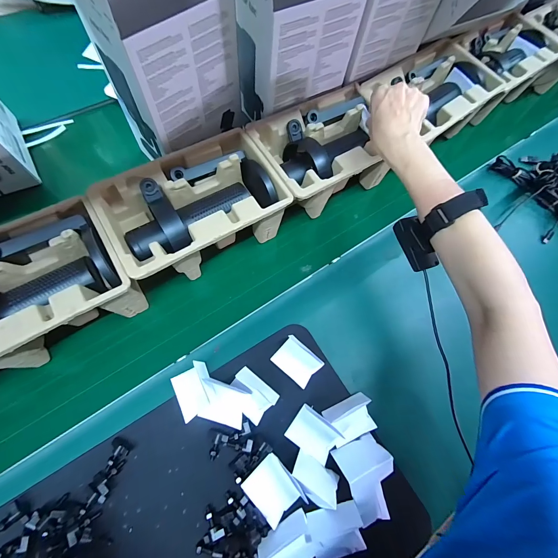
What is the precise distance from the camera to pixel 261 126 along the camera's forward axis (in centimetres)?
40.7

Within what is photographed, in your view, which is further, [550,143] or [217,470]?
[550,143]

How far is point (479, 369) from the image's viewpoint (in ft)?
0.901

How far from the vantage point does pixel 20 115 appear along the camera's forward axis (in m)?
0.709

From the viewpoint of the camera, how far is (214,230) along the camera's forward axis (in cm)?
34.6

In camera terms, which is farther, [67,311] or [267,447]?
[267,447]

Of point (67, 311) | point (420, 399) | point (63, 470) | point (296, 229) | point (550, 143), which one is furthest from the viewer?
point (550, 143)

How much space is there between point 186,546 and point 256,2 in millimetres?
624

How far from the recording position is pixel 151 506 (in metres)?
0.322

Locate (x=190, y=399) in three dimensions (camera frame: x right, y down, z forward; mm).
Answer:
(-113, 154, 359)

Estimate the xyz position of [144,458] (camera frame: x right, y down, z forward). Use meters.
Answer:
(-0.161, 0.216, 0.337)

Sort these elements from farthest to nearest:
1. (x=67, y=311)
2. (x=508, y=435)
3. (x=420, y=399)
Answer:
(x=420, y=399) → (x=67, y=311) → (x=508, y=435)

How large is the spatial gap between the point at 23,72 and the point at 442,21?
0.918 metres

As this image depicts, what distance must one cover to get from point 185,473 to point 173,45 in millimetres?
495

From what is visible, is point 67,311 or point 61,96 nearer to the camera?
point 67,311

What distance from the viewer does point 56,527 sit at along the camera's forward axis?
0.984 feet

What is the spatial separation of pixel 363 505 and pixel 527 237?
1.664 ft

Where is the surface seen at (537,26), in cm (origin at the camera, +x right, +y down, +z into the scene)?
(51.8, -50.6, 56.3)

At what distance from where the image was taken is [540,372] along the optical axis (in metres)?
0.239

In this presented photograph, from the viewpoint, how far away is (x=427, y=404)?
0.395 m

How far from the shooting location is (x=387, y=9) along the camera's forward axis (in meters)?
0.395

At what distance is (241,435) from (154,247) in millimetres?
252

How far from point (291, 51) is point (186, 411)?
0.479 metres
